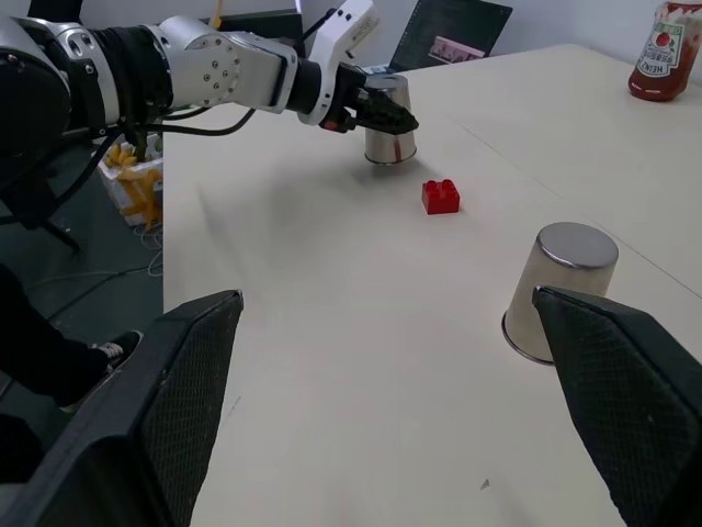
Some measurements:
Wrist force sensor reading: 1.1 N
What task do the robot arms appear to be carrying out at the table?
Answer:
moving metal cups around a block
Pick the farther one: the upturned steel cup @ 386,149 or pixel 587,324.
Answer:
the upturned steel cup @ 386,149
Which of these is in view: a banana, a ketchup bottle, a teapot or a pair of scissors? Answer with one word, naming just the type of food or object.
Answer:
ketchup
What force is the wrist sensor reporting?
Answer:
The wrist sensor is reporting a force of 1.1 N.
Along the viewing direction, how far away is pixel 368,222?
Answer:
roughly 41.2 cm
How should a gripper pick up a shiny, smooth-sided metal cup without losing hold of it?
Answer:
Grip it evenly on both sides with gentle, steady pressure so it doesn't slip.
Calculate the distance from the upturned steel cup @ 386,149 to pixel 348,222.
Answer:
roughly 10.6 cm
